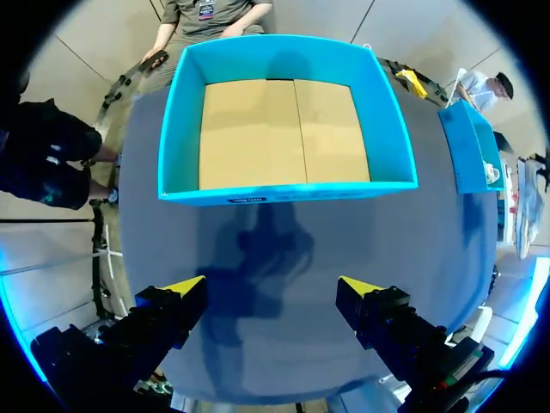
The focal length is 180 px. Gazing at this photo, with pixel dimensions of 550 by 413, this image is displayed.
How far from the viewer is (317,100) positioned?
350mm

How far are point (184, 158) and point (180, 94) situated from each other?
0.11m

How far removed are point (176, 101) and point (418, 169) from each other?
0.57 meters

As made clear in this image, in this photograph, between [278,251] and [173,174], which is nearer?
[173,174]

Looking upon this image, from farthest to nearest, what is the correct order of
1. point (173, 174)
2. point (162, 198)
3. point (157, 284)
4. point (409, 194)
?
point (409, 194) > point (157, 284) > point (173, 174) > point (162, 198)

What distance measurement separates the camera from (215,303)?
0.34 meters

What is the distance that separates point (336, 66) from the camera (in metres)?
0.29

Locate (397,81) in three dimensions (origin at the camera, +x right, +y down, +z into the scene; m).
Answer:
(0.408, -0.426, 0.374)

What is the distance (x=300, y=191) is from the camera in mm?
215

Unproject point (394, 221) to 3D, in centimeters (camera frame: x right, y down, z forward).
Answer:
(28.0, 2.5, 35.5)

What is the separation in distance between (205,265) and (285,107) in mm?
371

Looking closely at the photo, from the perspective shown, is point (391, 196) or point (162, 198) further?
point (391, 196)

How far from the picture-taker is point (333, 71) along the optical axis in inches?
12.13

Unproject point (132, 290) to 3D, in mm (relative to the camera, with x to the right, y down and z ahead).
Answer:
(-358, 203, 327)

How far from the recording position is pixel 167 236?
336 mm

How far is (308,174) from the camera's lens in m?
0.35

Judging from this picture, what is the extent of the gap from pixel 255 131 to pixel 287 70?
0.17 metres

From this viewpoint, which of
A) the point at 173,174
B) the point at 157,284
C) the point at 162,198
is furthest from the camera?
the point at 157,284

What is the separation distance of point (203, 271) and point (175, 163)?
219 mm

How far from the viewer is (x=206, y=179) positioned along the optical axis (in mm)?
337

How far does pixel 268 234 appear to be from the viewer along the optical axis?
1.128 feet

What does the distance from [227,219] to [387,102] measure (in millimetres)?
377
